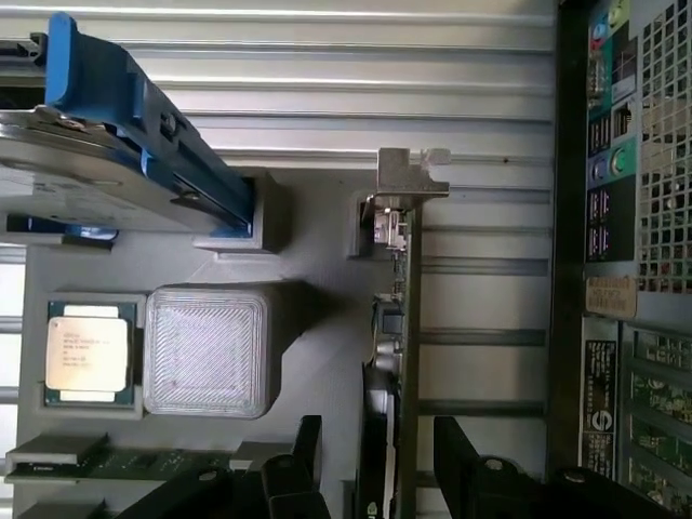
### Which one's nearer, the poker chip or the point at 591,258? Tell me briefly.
I can't spot any poker chip.

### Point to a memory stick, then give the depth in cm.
98,460, 21.6 cm

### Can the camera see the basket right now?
No

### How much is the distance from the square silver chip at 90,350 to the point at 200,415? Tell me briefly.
Roughly 16.0 cm in a straight line.

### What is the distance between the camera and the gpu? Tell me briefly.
The depth is 16.6 cm.

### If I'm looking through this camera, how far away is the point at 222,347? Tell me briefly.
About 9.1 cm from the camera.

